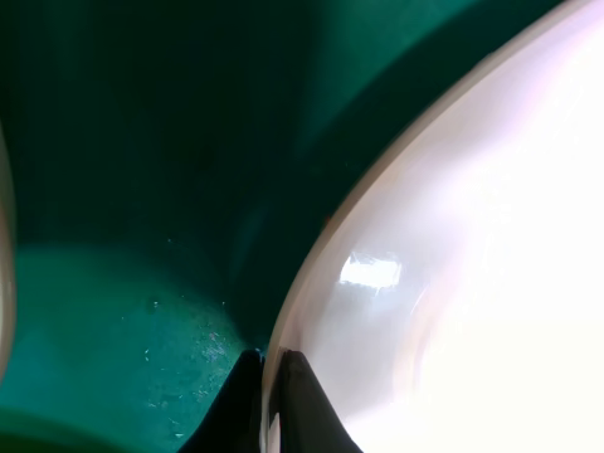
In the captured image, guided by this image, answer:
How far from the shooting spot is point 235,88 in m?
0.07

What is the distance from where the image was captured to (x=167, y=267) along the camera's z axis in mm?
87

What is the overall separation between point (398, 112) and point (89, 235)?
65 mm

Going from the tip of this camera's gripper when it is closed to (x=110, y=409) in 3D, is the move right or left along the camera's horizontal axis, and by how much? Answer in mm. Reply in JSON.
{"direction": "left", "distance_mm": 44}

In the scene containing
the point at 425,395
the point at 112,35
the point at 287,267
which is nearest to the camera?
the point at 112,35

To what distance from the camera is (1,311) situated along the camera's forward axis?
83mm

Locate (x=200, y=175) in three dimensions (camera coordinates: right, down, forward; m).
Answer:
(-0.020, -0.010, 0.078)

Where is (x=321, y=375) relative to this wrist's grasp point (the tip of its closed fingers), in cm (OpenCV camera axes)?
(1.3, 0.3, 0.8)

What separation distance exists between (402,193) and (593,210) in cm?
4.2

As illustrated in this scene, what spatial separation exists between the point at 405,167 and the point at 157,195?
0.05 meters

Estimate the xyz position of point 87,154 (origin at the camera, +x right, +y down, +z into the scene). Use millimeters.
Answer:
(-40, -13, 73)

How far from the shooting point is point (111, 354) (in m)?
0.10

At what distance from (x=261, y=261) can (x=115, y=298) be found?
35mm

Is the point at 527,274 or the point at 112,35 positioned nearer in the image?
the point at 112,35

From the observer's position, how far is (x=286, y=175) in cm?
7.9

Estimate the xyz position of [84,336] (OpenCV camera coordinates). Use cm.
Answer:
(-5.2, 2.7, 9.4)

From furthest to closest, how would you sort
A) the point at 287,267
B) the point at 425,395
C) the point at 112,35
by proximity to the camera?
the point at 425,395, the point at 287,267, the point at 112,35

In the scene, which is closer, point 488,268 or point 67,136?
point 67,136

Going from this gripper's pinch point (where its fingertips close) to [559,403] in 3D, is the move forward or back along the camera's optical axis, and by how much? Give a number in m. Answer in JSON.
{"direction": "forward", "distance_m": 0.022}

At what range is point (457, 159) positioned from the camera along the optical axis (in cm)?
8.0

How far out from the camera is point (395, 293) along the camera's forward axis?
9.4 cm

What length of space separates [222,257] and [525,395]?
0.09 m

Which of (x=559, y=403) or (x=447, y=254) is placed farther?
(x=559, y=403)

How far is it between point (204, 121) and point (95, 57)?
0.02 meters

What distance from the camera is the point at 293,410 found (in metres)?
0.07

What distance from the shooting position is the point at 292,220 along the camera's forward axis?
0.274ft

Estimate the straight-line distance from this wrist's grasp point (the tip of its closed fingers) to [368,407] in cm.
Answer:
3.3
